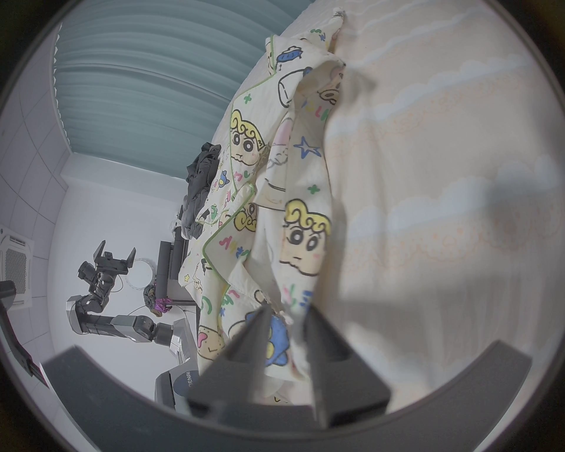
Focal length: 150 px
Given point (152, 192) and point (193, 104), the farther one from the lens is point (152, 192).
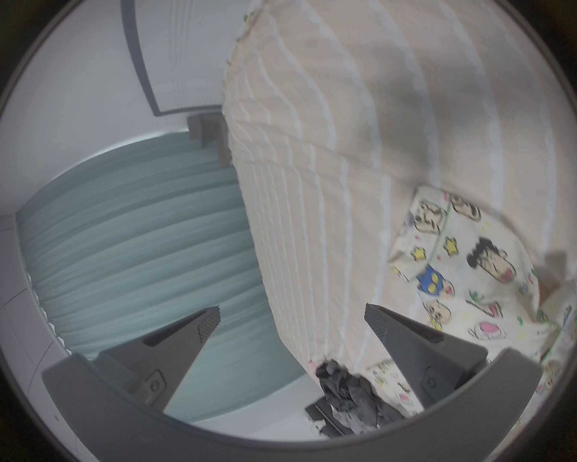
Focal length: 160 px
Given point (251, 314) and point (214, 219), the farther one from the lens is point (251, 314).
